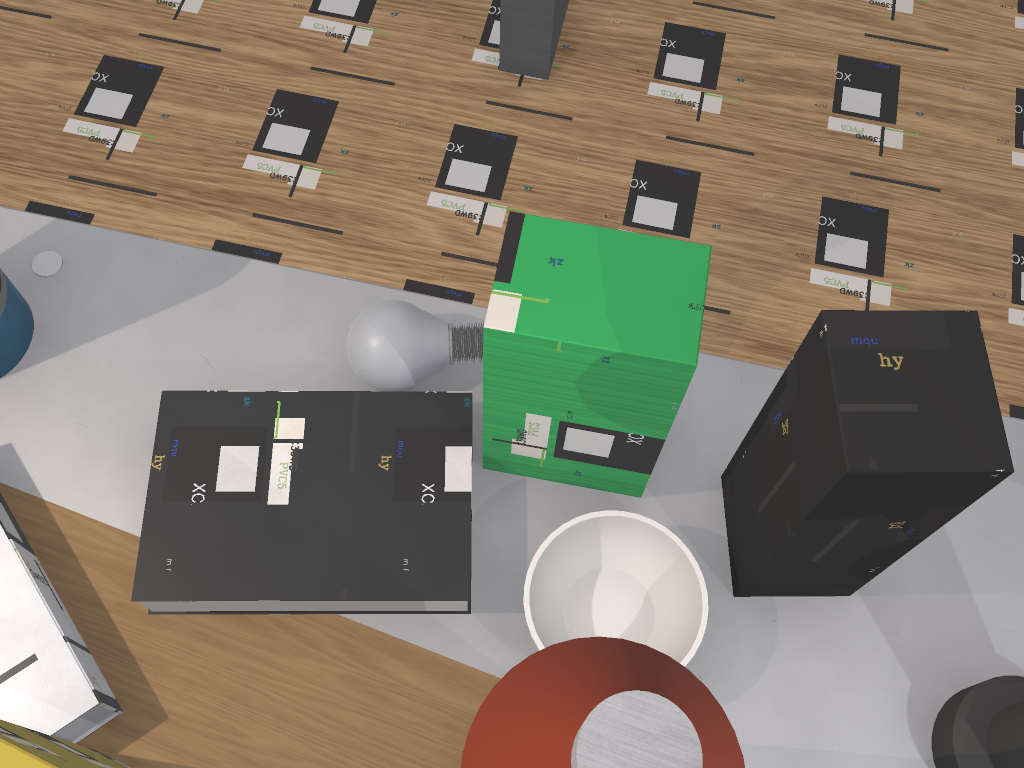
the coin at (47, 264) or the box at (862, 451) nearer camera - the box
the point at (558, 318) depth - 45.3 cm
the bulb at (407, 345) depth estimate - 58.5 cm
nearest pick (the point at (705, 436), the point at (530, 143)) - the point at (705, 436)
